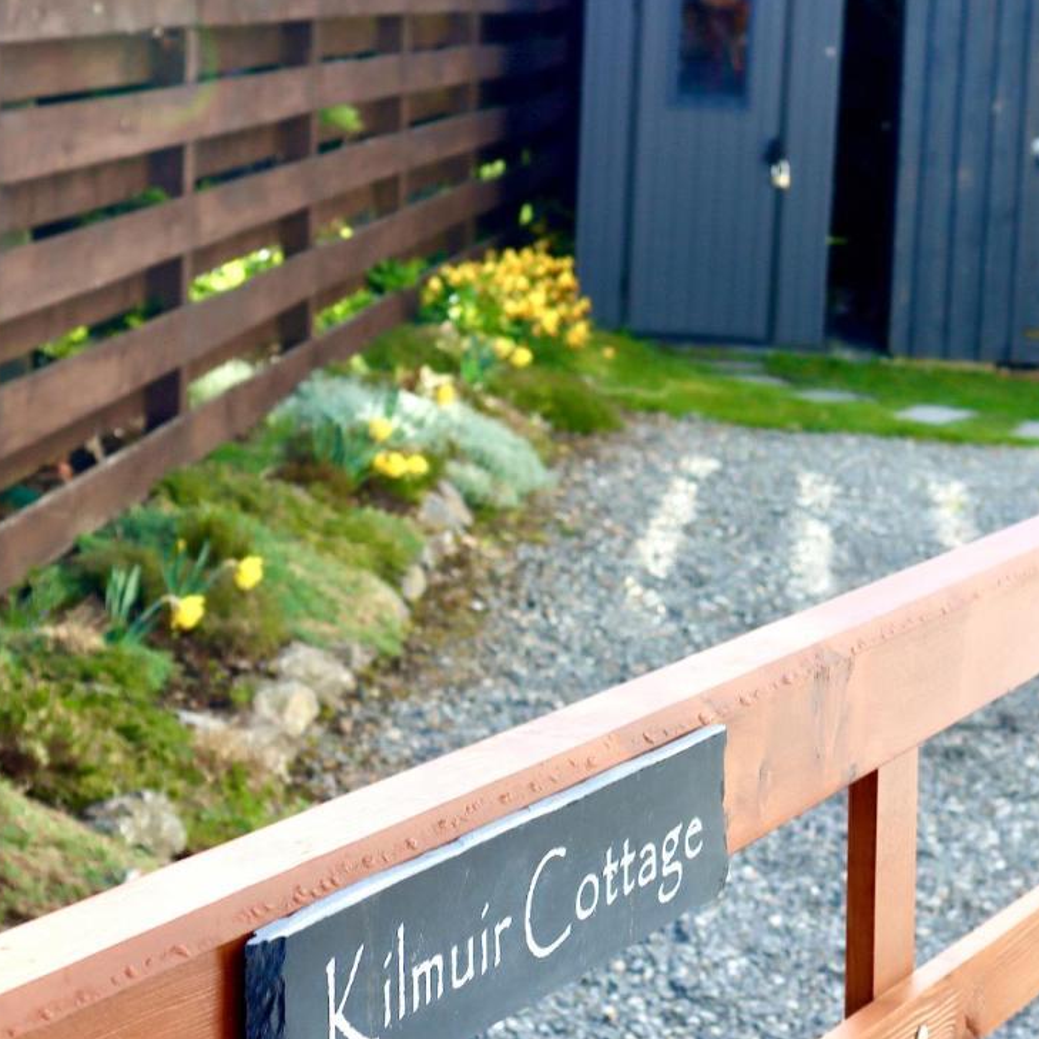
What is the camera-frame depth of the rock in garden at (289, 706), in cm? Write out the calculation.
Opposite edges: (249, 709), (320, 709)
Physical size parallel to the image plane: about 17.2 cm
Size in the image = 320 - 249 = 71 px
Focal length: about 2240 px
Depth = focal length * physical size / size in the image = 2240 * 17.2 / 71 = 542.6 cm
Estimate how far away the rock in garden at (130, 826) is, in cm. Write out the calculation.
Opposite edges: (87, 808), (186, 848)
Physical size parallel to the image plane: about 21.7 cm
Size in the image = sqrt((186 - 87)^2 + (848 - 808)^2) = 107 px
Depth = focal length * physical size / size in the image = 2240 * 21.7 / 107 = 454.3 cm
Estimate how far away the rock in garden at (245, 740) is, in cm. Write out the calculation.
Opposite edges: (178, 715), (298, 752)
Physical size parallel to the image plane: about 28.6 cm
Size in the image = sqrt((298 - 178)^2 + (752 - 715)^2) = 126 px
Depth = focal length * physical size / size in the image = 2240 * 28.6 / 126 = 508.4 cm
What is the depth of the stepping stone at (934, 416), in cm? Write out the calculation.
Opposite edges: (896, 413), (973, 416)
Physical size parallel to the image plane: about 36.4 cm
Size in the image = sqrt((973 - 896)^2 + (416 - 413)^2) = 77 px
Depth = focal length * physical size / size in the image = 2240 * 36.4 / 77 = 1058.9 cm
